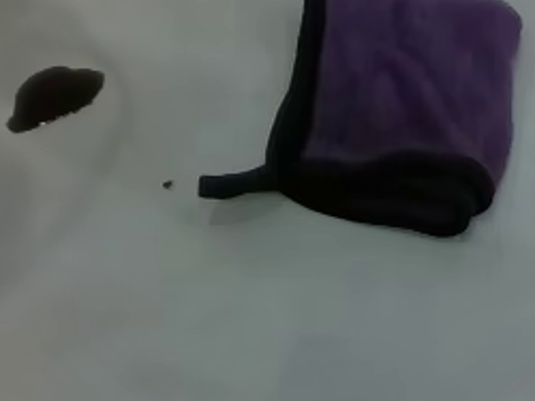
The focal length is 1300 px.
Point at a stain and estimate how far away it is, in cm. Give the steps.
Pixel: (58, 91)
Edge pixels: (13, 109), (102, 74)
Size in pixels = √((102 − 13)² + (109 − 74)²) = 96 px
True size ≈ 4.4 cm
Depth = focal length × true size / size in pixels = 1300 × 4.4 / 96 = 59.6 cm
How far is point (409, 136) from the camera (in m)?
0.568
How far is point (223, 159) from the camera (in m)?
0.590
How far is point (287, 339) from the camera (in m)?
0.542
